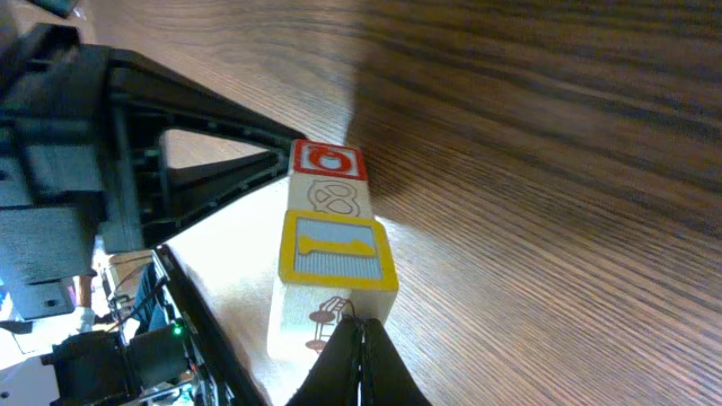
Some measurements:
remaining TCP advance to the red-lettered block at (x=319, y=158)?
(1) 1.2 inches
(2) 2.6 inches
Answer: (2)
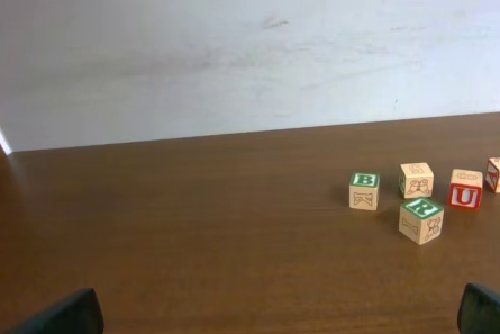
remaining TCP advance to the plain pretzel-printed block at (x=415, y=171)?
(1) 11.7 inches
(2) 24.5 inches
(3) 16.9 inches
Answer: (1)
